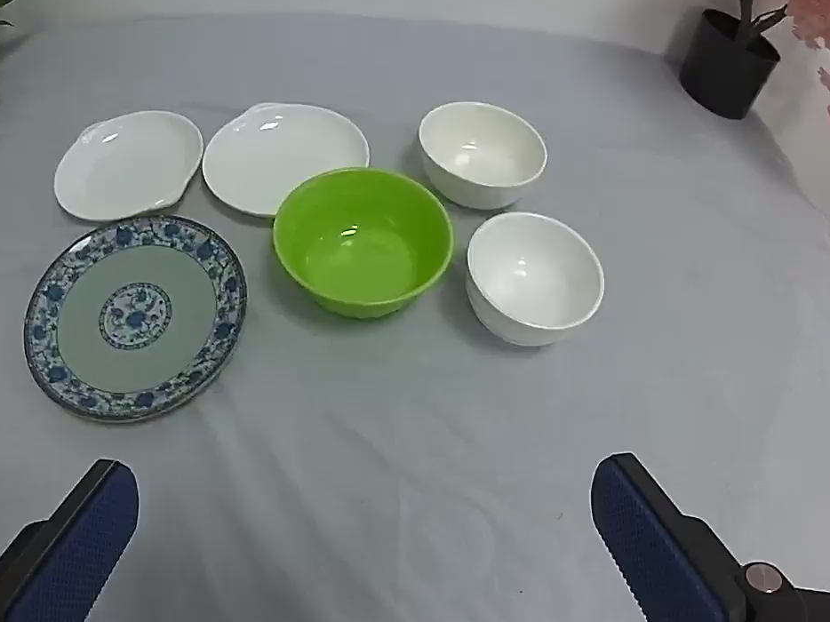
Assuming x increases rightward, does the white plate seen at (131,163) have a larger x-coordinate than the image's centre pixel?
No.
If the white plate seen at (131,163) had to be moved to sit on the centre marker, should it go right or left?
Right.
